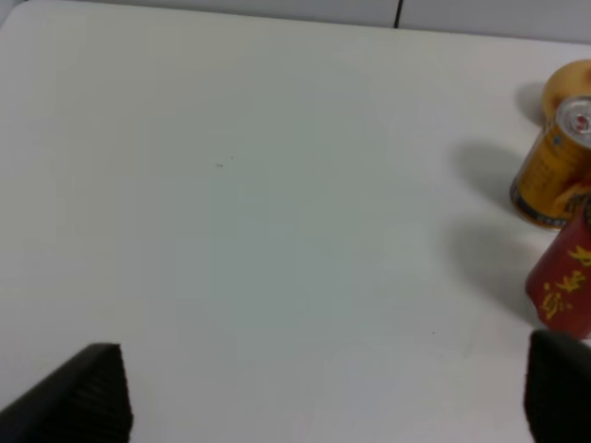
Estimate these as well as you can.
[INFO] gold can pixel: (557,170)
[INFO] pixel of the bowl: no bowl in view
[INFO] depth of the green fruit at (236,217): green fruit not visible
[INFO] depth reading for the red can at (566,290): 36.1 cm
